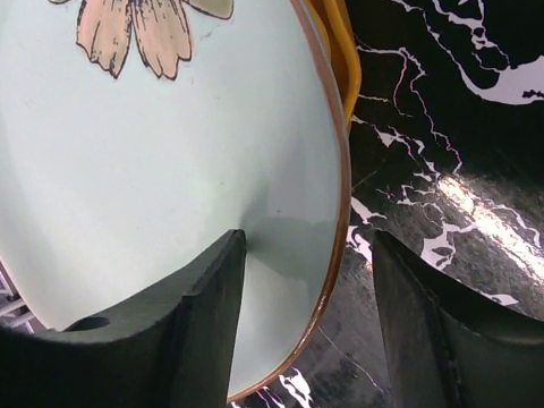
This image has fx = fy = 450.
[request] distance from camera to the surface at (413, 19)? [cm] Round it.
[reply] Estimated at 15cm.
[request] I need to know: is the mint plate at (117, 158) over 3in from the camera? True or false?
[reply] true
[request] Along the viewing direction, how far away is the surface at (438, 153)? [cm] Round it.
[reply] Roughly 16cm from the viewpoint.
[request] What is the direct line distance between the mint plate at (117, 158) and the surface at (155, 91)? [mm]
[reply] roughly 36mm
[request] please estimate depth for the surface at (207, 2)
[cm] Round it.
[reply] It's about 14cm away.
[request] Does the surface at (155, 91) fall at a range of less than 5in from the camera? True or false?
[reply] false
